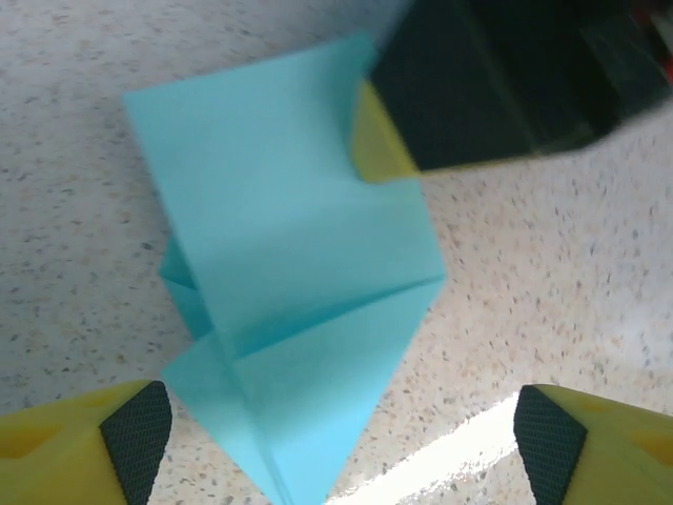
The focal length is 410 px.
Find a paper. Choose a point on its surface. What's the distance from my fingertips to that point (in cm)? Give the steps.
Where the fingertips would meet: pixel (342, 402), depth: about 9.3 cm
Paper: pixel (302, 270), depth: about 16.2 cm
Ahead = object depth - fingertip depth = 16.2 - 9.3 = 6.9 cm
Right of the fingertips: about -1.5 cm
Down from the fingertips: about -2.7 cm
Total distance = sqrt(ahead^2 + right^2 + down^2) = sqrt(6.9^2 + (-1.5)^2 + (-2.7)^2) = 7.6 cm
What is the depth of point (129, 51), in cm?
20.7
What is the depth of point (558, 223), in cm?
22.0
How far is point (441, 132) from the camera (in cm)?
11.7
